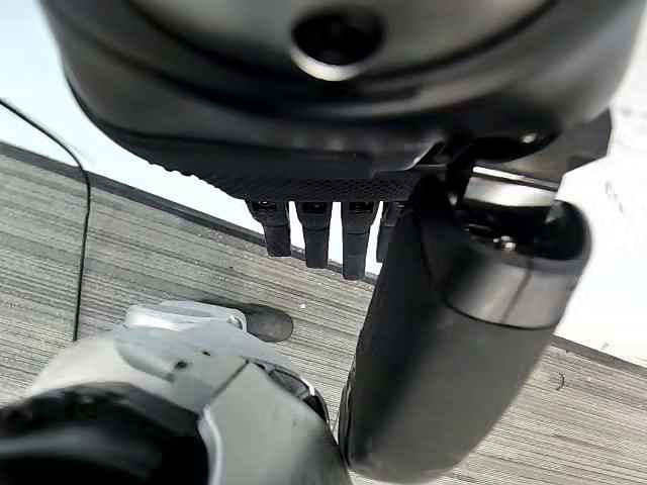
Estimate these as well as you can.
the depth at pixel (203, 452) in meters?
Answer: 0.084 m
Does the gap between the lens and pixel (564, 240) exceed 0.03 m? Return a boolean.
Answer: True
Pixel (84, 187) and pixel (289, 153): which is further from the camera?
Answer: Pixel (84, 187)
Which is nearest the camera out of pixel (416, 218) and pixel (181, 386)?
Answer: Pixel (416, 218)
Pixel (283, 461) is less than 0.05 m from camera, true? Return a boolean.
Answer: False
